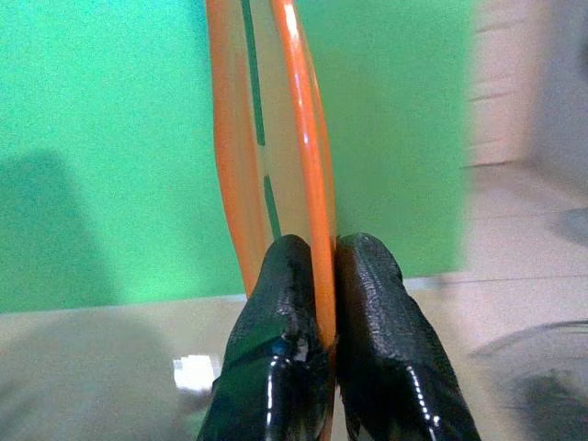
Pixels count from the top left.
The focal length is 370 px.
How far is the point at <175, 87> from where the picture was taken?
304mm
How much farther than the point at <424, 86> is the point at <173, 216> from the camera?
64mm
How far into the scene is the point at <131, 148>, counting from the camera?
332mm
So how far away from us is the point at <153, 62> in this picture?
298mm
